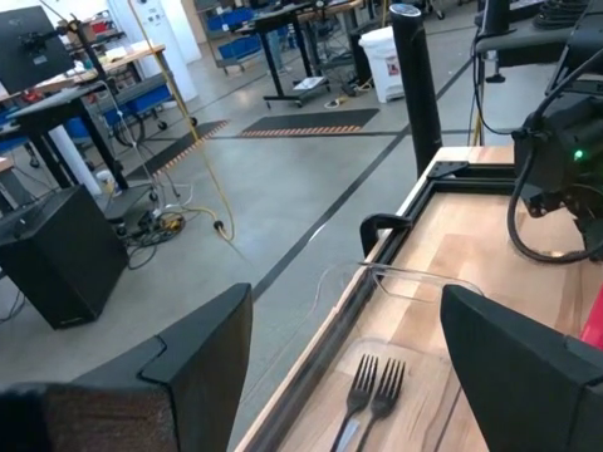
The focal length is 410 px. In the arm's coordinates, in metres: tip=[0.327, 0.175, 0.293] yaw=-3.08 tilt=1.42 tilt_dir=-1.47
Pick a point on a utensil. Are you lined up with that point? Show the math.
Utensil: at (390, 387)
Going straight down, the gripper lands: below the picture
Error right in the picture ≈ -0.004 m
Error up in the picture ≈ 0.200 m
Picture right, in the arm's axes = (cos(yaw), sin(yaw)) = (cos(-3.08), sin(-3.08)) = (-0.998, -0.062)
Picture up, in the arm's axes = (-sin(yaw), cos(yaw)) = (0.062, -0.998)
Move = error right × picture right + error up × picture up = -0.004 × (-0.998, -0.062) + 0.200 × (0.062, -0.998) = (0.016, -0.199) m
New position = tip + move = (0.327, 0.175) + (0.016, -0.199) = (0.343, -0.024) m
Length of the move = √(0.016² + (-0.199)²) = 0.200 m
Lined up (within 0.02 m)? 0.200 ≥ 0.02, so no
